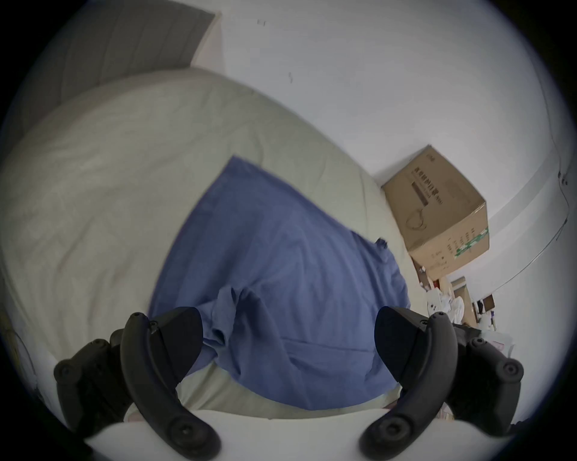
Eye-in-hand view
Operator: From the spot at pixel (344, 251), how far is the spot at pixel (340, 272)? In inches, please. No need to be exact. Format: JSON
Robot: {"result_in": 2}
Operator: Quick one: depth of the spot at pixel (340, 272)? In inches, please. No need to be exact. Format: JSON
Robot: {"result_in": 12}
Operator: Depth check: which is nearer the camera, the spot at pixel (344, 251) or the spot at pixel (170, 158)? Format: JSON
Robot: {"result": "spot at pixel (170, 158)"}
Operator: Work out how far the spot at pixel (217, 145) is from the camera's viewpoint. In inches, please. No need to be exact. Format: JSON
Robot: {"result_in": 12}
